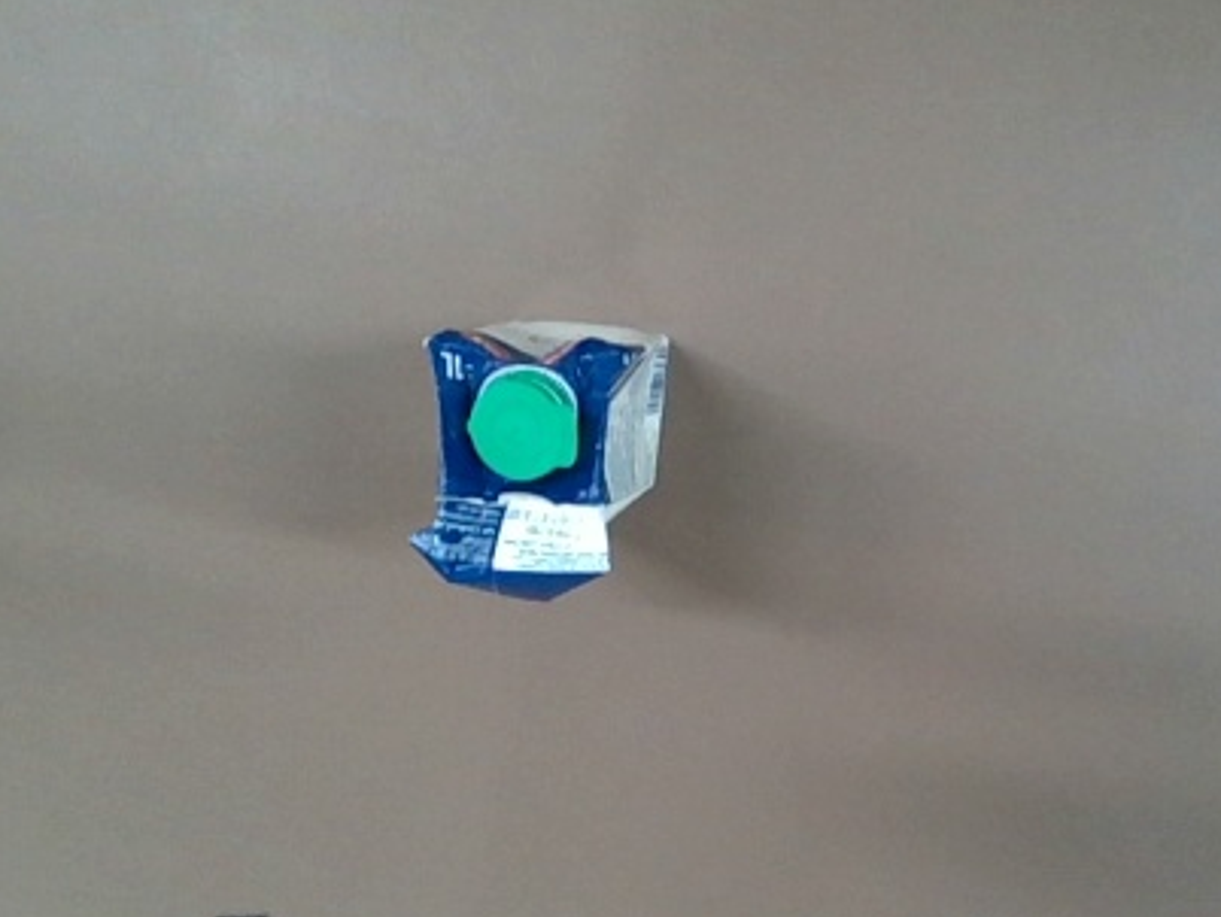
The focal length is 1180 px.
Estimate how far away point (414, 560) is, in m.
0.56
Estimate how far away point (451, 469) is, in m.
0.35
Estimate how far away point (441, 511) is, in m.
0.35
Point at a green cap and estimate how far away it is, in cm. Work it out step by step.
Pixel: (523, 423)
Edges: (518, 365), (527, 480)
Size in the image = sqrt((527 - 518)^2 + (480 - 365)^2) = 115 px
True size ≈ 3.4 cm
Depth = focal length * true size / size in the image = 1180 * 3.4 / 115 = 34.9 cm
